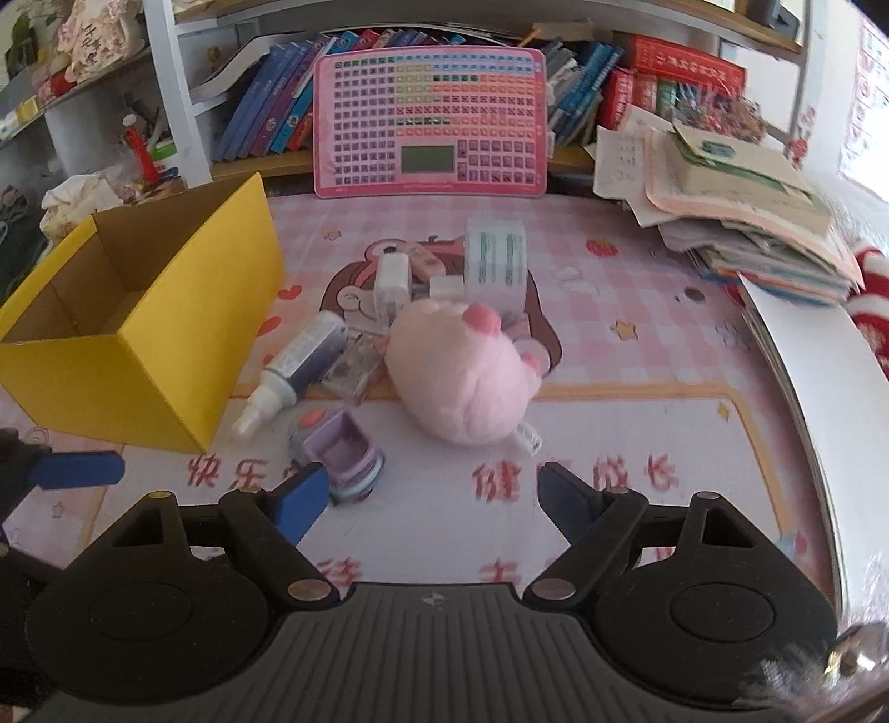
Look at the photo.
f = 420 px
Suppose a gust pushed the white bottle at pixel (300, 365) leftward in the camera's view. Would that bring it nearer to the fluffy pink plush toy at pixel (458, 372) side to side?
no
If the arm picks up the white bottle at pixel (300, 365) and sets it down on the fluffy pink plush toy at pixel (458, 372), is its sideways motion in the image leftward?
no
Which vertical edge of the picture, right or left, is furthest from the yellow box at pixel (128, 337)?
right
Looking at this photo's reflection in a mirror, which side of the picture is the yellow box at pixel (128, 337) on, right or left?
right
